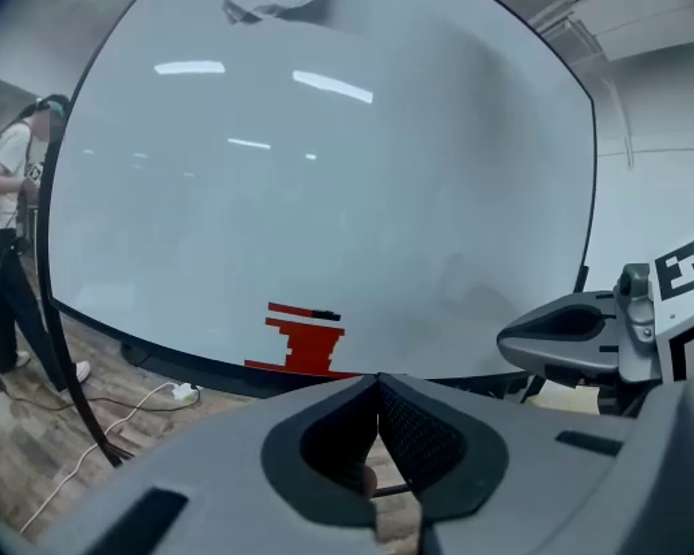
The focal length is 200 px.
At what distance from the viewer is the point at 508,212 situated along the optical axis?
0.879ft

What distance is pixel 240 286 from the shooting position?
0.24m

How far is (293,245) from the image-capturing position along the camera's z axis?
0.24 meters

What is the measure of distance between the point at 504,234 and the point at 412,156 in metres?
0.20

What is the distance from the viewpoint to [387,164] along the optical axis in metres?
0.23

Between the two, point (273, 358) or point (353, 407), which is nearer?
point (353, 407)

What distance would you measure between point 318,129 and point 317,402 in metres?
0.27

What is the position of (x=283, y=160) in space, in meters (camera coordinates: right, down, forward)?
(-0.076, -0.135, 0.215)

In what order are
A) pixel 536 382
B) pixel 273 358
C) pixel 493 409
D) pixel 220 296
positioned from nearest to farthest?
1. pixel 493 409
2. pixel 220 296
3. pixel 273 358
4. pixel 536 382

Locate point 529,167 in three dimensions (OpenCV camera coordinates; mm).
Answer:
(325, -202, 254)

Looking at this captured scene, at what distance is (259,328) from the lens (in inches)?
10.18

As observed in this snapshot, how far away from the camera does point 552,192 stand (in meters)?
0.27

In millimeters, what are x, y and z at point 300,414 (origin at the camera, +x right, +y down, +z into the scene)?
(-18, 49, 66)

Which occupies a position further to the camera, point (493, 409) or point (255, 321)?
point (255, 321)

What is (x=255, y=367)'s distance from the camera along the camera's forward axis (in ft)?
0.89

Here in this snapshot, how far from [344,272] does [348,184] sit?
0.11m

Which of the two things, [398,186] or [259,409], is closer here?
[259,409]

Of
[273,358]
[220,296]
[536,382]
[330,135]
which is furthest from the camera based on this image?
[536,382]

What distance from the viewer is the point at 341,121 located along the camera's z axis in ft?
0.69

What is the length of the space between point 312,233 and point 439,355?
0.920ft

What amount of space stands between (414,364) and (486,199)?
0.29 m

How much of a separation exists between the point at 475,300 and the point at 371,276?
18.8cm

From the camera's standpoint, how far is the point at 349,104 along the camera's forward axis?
206 millimetres
